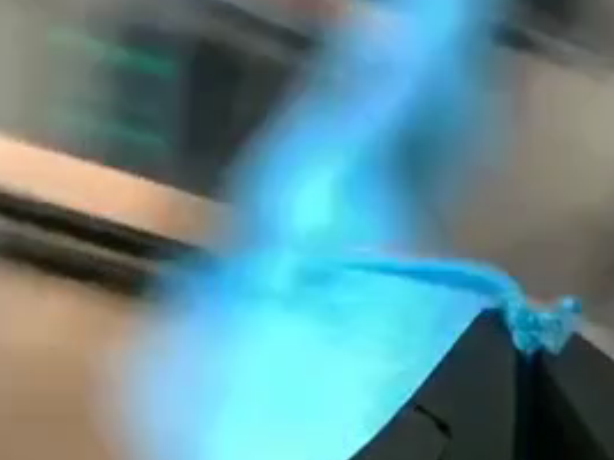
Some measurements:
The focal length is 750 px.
<question>What's the z-distance of the spot at pixel column 31, row 456 from the camera?</question>
<answer>58.0 centimeters</answer>
<question>Tell me the distance between the camera and the blue towel at column 539, row 325.</question>
<answer>9.5 centimeters</answer>
<question>Do you think the spot at pixel column 532, row 376 or the spot at pixel column 51, row 417 is closer to the camera?</question>
<answer>the spot at pixel column 532, row 376</answer>
<question>Report the depth value at the spot at pixel column 14, row 323.</question>
<answer>68.3 centimeters</answer>
<question>Is distance camera to the spot at pixel column 111, row 433 smaller than 32 centimeters?</question>
<answer>no</answer>
<question>For this image, determine the depth of the spot at pixel column 162, row 63.</question>
<answer>206.5 centimeters</answer>
